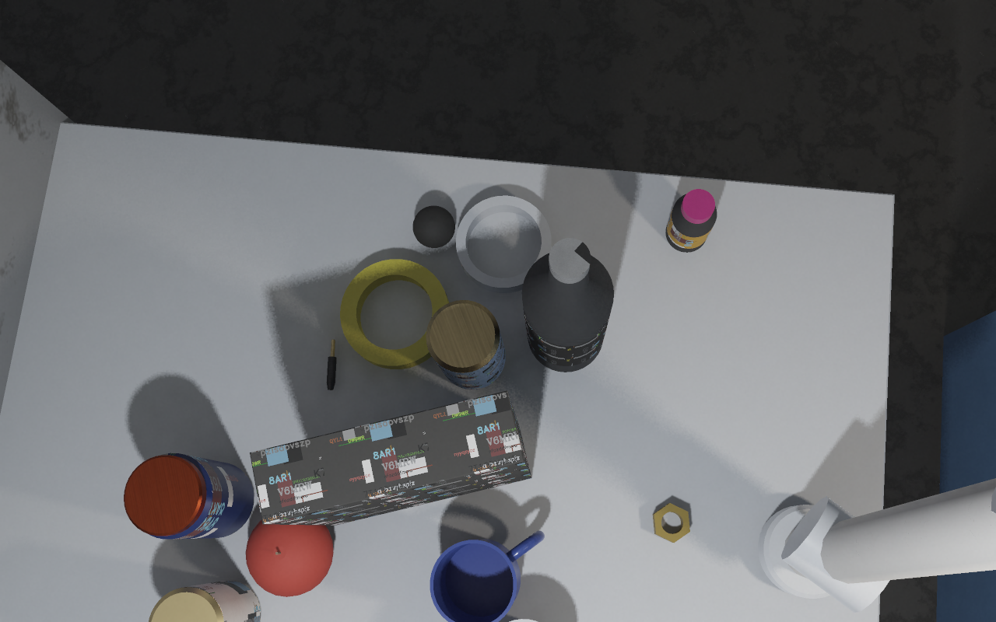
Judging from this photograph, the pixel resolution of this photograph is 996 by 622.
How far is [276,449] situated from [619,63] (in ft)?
4.111

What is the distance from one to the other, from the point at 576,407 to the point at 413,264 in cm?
21.6

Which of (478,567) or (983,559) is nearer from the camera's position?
(983,559)

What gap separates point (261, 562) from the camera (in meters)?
0.938

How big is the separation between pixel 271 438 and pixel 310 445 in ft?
0.916

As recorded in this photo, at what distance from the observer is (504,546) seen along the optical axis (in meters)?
0.989

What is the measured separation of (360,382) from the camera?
1.039 metres

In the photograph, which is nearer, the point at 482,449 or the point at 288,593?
the point at 482,449

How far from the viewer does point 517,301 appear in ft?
3.438

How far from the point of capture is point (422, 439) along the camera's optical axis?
76.4cm

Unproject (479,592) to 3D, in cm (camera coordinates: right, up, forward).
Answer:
(-1.7, -26.8, 98.7)

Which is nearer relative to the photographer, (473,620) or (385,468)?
(385,468)

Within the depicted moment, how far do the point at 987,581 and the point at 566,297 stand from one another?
978 millimetres

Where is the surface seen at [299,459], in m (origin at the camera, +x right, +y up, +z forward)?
(-0.146, -0.109, 0.766)

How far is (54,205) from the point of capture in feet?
3.595

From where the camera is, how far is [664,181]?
3.496ft

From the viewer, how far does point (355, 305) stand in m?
1.031
